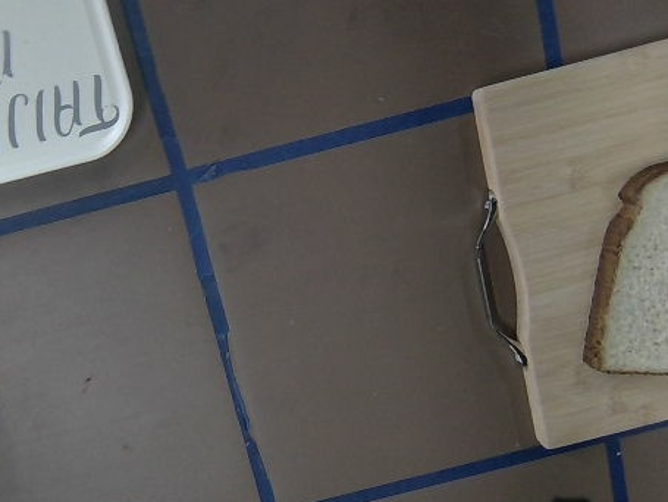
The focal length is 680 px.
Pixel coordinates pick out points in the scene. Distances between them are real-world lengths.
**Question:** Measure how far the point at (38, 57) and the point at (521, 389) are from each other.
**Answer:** 36.7 centimeters

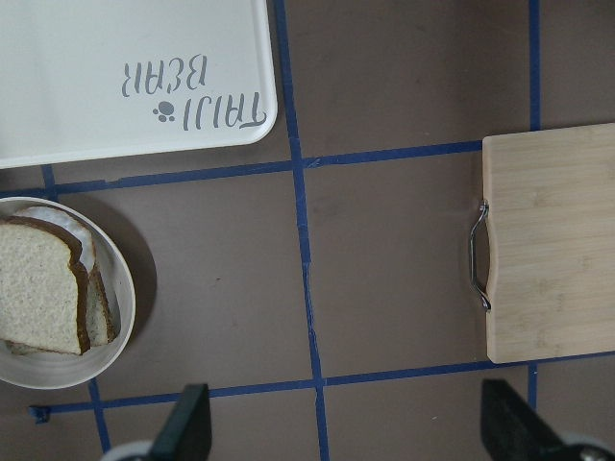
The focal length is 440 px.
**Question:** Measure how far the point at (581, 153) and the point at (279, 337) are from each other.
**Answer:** 35.4 centimeters

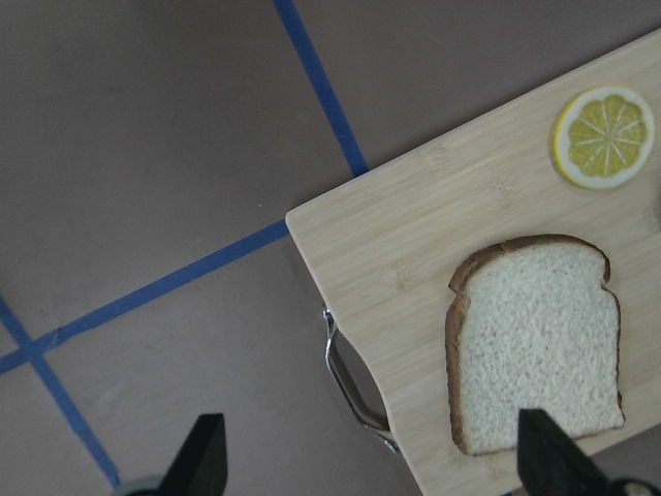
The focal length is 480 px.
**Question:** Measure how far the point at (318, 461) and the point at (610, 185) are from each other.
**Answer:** 25.8 centimeters

